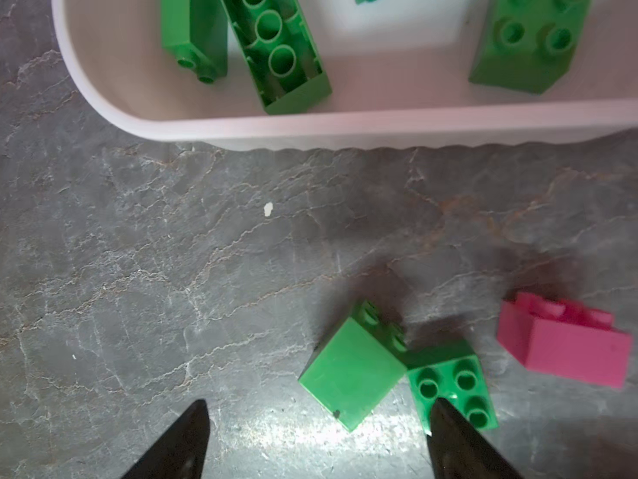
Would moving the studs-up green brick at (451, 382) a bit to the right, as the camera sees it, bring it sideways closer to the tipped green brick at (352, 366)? no
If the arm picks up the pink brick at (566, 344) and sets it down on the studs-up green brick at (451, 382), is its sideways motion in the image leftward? yes
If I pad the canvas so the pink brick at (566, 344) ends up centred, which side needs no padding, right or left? left
